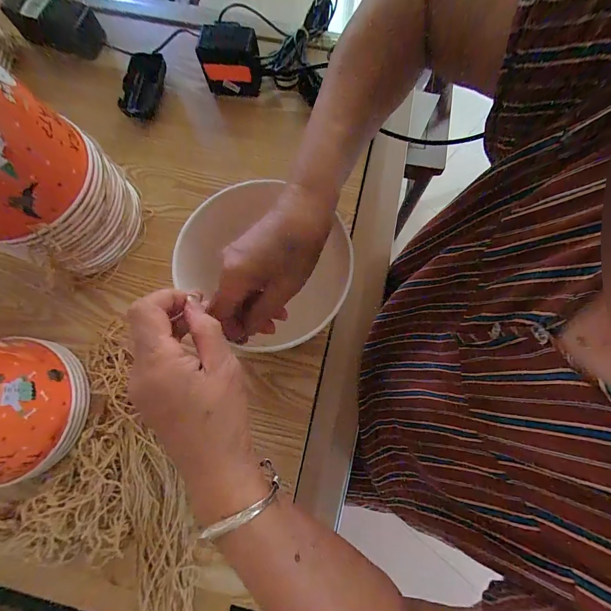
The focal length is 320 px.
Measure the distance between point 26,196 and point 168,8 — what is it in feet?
1.635

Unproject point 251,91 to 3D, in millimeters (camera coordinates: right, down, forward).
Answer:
(-83, -325, 479)

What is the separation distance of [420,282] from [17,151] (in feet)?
1.267

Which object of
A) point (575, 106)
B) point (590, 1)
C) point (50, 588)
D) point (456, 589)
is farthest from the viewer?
point (456, 589)

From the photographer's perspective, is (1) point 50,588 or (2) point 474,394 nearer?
(2) point 474,394

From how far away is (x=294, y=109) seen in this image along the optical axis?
1.567 feet

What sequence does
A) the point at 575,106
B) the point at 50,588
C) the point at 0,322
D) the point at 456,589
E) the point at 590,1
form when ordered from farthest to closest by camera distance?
the point at 456,589 > the point at 0,322 > the point at 50,588 > the point at 575,106 > the point at 590,1

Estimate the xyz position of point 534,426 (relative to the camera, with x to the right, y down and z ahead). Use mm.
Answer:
(145, 77, 200)

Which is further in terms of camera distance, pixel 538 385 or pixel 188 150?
pixel 188 150

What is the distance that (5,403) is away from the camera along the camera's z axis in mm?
288

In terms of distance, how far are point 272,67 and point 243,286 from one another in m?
0.390

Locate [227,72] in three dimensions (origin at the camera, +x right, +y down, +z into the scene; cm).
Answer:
(-11.2, -33.5, 45.2)

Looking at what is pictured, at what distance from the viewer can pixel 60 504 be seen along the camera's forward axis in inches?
12.60

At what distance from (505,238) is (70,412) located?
1.545ft

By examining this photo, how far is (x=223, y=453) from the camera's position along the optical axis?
19.0cm

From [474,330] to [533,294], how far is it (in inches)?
2.19

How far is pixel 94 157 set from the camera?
359 millimetres

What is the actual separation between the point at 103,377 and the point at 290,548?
0.944 ft

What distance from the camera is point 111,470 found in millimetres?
332

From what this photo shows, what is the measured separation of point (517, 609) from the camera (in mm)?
189

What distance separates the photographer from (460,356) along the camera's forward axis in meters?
0.274

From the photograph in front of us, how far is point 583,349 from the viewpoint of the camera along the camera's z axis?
0.180 m

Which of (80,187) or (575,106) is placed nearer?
(575,106)
